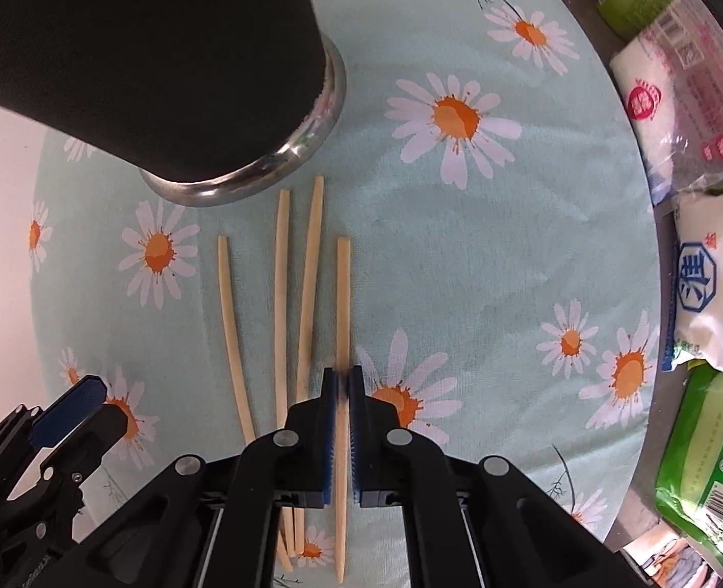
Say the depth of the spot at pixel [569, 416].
12.5 cm

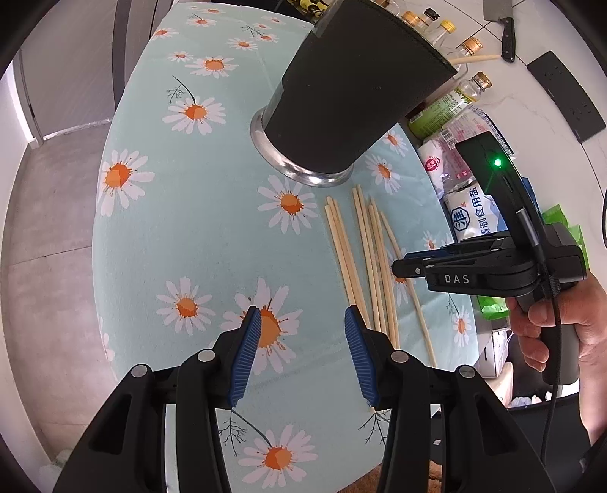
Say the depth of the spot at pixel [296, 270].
18.0 cm

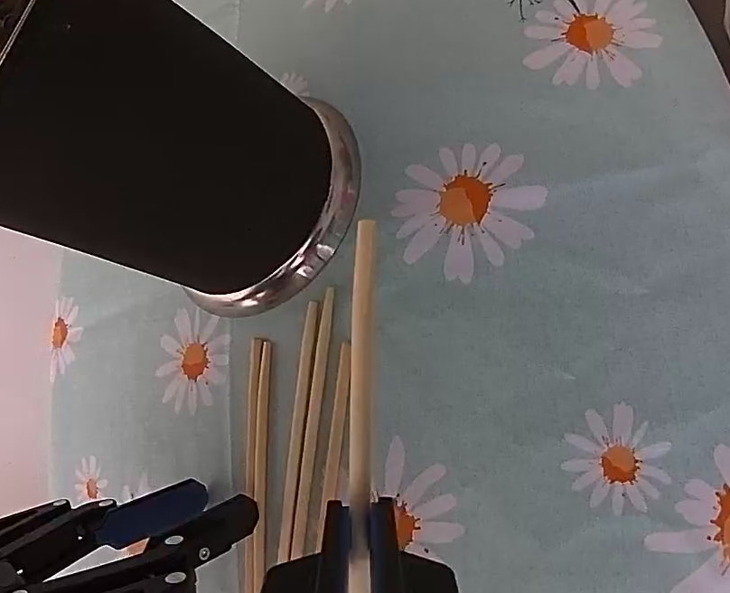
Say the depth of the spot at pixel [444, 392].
20.5 cm

